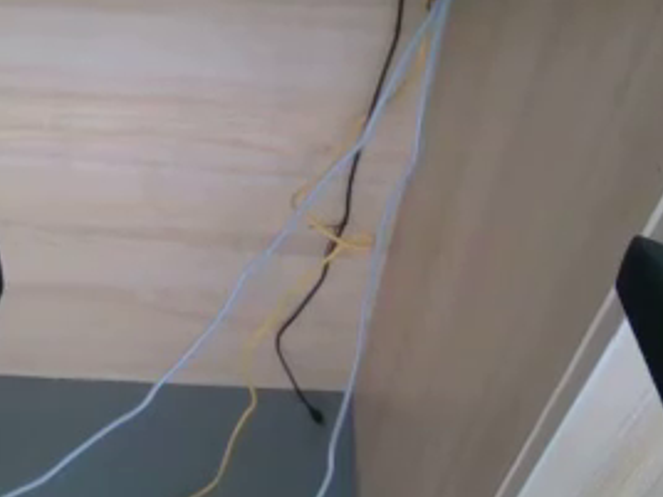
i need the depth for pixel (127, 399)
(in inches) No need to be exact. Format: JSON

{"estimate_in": 50}

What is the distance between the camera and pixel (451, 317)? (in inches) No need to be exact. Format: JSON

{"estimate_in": 32}

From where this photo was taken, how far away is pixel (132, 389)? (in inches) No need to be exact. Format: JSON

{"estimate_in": 51}

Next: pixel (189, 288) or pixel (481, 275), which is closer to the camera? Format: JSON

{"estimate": "pixel (481, 275)"}

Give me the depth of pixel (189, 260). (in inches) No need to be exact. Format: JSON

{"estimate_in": 45}

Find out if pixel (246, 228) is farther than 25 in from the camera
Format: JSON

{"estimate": true}

